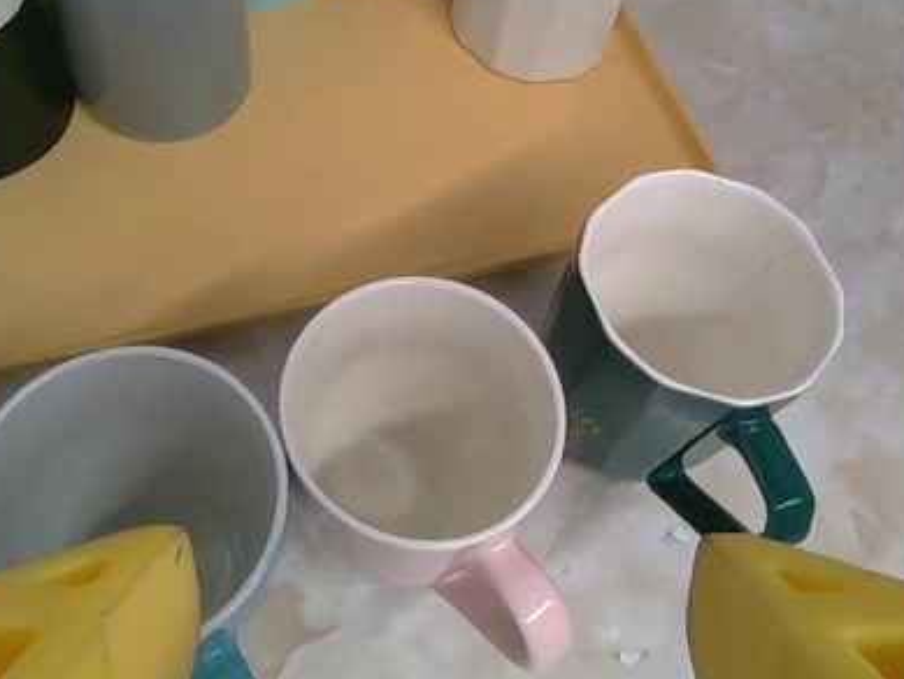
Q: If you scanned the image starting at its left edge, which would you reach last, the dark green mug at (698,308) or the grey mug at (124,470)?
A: the dark green mug
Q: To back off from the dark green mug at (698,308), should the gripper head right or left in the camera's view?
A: left
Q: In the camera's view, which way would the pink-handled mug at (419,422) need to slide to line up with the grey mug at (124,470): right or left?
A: left
